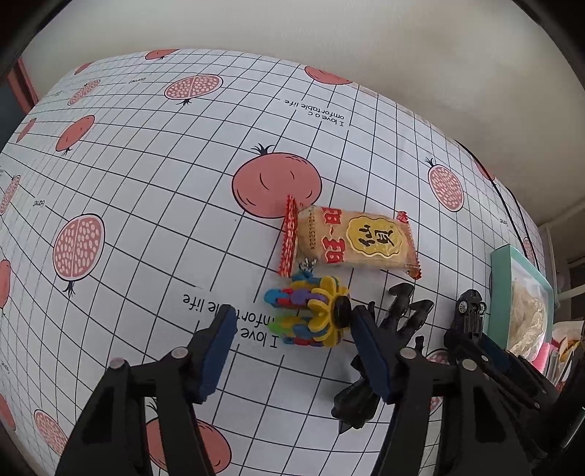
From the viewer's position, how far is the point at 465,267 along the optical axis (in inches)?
7.23

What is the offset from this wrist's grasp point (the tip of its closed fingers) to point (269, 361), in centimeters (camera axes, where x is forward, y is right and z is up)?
(0.2, -1.4, -3.5)

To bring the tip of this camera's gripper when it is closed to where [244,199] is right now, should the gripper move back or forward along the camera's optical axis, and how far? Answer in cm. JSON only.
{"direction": "forward", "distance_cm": 3.1}

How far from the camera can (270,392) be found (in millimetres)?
126

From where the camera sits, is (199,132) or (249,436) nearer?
(249,436)

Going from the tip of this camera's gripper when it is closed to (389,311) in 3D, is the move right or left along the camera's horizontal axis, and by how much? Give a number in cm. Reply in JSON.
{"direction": "right", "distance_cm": 6.7}

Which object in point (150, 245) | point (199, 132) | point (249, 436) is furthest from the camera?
point (199, 132)

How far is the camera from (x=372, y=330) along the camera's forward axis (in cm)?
8.8

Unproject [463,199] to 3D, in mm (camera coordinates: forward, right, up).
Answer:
(214, 214, 66)

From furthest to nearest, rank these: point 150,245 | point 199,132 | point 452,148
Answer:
point 452,148, point 199,132, point 150,245

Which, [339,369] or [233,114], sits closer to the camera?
[339,369]

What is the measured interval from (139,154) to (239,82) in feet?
0.47

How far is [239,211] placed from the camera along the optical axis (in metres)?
0.16

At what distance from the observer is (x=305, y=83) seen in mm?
222

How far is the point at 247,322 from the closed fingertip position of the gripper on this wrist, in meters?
0.03

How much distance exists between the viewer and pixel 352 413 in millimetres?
105

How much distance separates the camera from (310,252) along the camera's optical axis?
0.442 feet

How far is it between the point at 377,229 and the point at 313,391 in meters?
0.12

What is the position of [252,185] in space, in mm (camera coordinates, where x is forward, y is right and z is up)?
(167, -30, 51)

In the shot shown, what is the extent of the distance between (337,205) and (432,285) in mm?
110

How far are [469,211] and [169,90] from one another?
0.40 m

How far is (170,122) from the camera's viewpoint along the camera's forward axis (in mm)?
174

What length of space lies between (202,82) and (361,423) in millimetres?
359

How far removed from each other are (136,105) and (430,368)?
0.34m

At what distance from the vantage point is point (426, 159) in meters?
0.22

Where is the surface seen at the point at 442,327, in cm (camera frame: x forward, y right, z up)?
(15.9, 13.5, -6.7)
